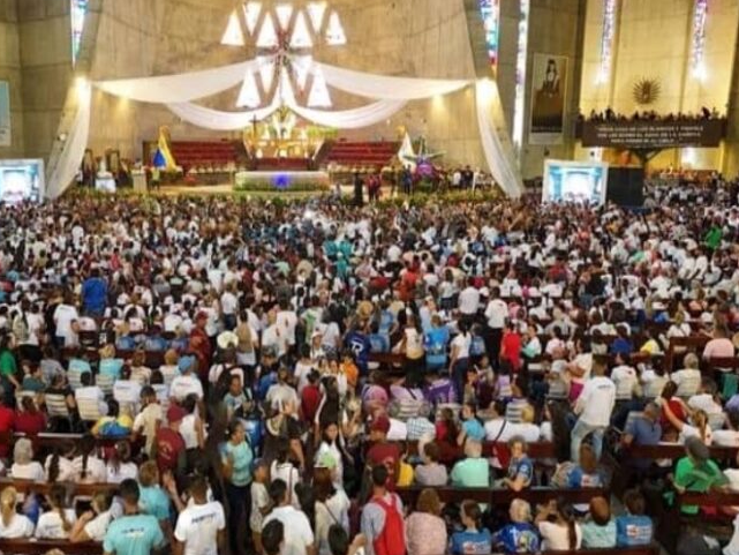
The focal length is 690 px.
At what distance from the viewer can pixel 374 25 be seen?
3057cm

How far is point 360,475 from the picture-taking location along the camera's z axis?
5.66 meters

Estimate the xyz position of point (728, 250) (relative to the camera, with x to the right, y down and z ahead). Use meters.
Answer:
(6.31, -0.51, 13.23)

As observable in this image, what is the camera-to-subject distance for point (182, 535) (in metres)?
3.96

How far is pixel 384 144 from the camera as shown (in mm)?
30415

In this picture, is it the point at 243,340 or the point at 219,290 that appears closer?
the point at 243,340

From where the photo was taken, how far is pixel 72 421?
6.18m

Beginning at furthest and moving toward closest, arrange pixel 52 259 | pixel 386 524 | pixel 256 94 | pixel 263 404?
pixel 256 94
pixel 52 259
pixel 263 404
pixel 386 524

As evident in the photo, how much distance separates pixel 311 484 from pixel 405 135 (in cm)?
2550

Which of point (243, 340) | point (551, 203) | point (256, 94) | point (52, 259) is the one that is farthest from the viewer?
point (256, 94)

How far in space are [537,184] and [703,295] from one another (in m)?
18.4

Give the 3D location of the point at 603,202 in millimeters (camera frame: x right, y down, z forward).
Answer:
(6173, -2041, 19340)

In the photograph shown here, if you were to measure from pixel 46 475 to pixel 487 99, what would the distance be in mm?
18957

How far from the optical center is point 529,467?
206 inches

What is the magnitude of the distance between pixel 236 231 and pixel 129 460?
8795 millimetres

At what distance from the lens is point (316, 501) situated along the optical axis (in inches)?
168

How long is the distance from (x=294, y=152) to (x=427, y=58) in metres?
6.26

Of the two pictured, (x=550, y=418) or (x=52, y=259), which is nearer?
(x=550, y=418)

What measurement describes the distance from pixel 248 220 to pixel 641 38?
87.1 ft

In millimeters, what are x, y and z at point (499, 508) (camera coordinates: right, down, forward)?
(899, 1628, 5155)

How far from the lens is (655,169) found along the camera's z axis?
112 feet

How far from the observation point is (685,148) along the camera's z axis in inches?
1267

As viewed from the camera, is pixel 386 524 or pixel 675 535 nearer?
pixel 386 524
